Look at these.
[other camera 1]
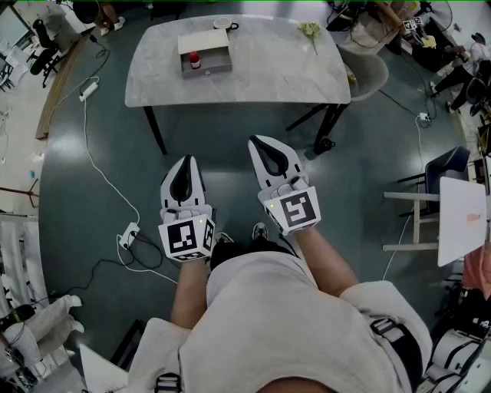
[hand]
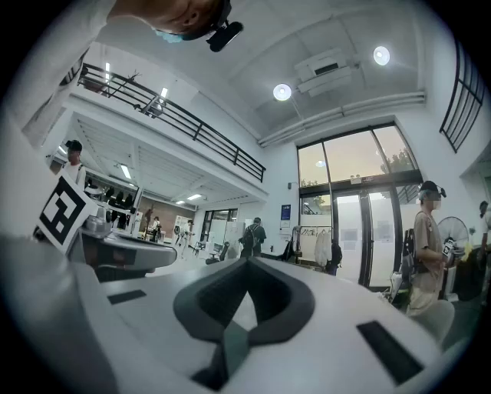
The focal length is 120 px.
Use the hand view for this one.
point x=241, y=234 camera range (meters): 3.7
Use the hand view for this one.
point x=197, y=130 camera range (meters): 2.5
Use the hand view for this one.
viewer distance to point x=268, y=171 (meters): 4.3
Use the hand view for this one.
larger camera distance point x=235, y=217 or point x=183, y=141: point x=235, y=217
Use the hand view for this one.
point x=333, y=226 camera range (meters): 2.5
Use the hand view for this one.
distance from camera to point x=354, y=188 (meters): 2.4
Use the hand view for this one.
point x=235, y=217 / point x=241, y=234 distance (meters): 1.5
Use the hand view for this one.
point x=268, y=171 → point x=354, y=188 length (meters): 2.9
